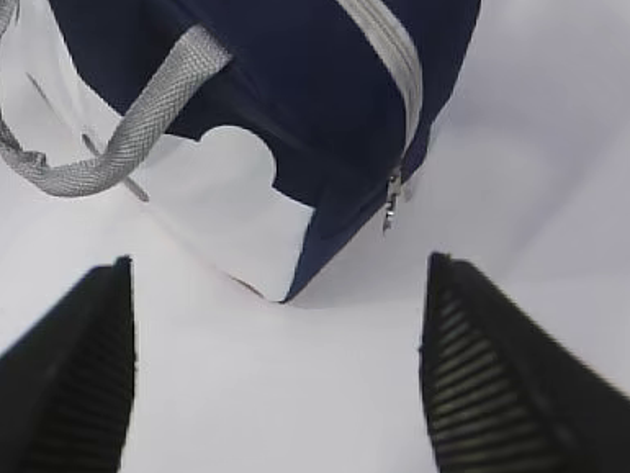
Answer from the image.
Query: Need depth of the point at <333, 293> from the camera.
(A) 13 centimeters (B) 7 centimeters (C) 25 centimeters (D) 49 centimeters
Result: D
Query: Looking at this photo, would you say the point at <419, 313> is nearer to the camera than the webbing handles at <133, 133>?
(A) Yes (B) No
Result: B
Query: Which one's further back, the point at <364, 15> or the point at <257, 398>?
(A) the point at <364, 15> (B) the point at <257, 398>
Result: B
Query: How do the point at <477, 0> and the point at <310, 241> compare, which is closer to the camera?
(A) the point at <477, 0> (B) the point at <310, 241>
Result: A
